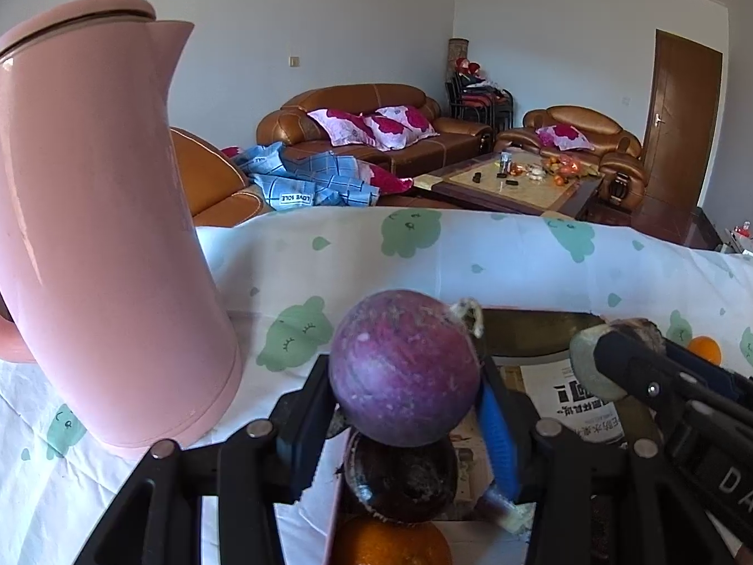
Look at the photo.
the purple round fruit at 403,357 physical width (cm):
4.2
range to the tall pink kettle (cm):
11.7
distance camera to the purple round fruit at 403,357 (cm):
8.7
